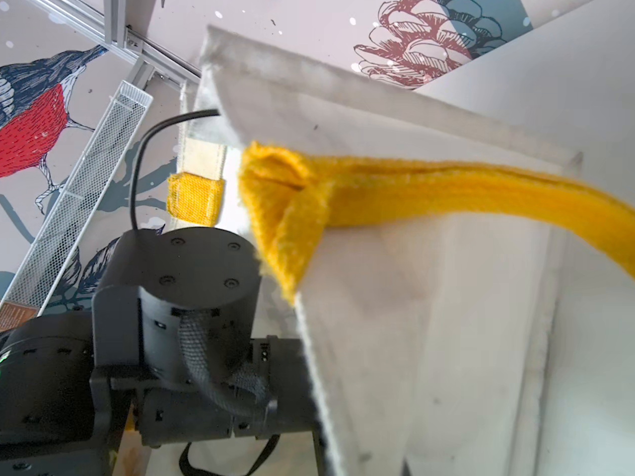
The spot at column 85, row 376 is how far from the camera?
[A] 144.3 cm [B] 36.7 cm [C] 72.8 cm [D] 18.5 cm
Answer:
D
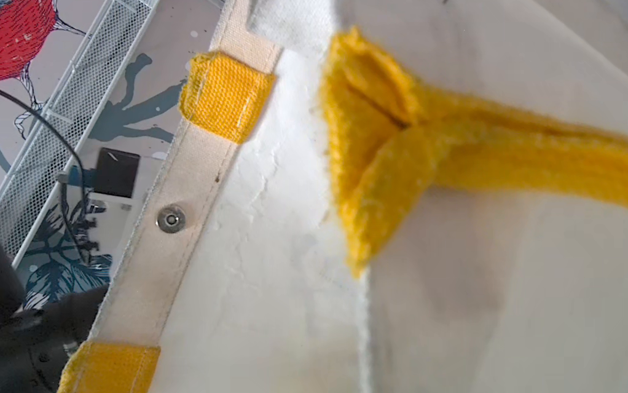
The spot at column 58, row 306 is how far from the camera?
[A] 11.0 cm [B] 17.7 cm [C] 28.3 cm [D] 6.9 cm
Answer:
C
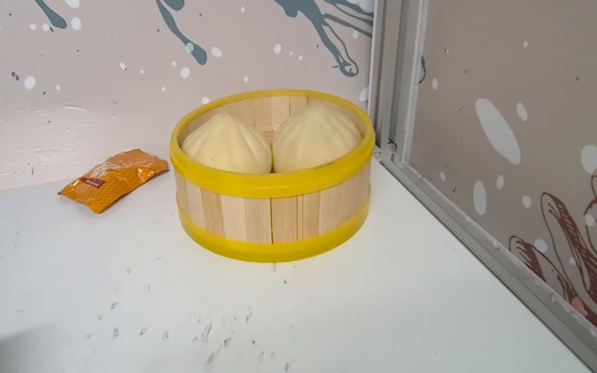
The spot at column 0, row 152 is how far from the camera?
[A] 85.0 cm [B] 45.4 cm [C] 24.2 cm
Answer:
B
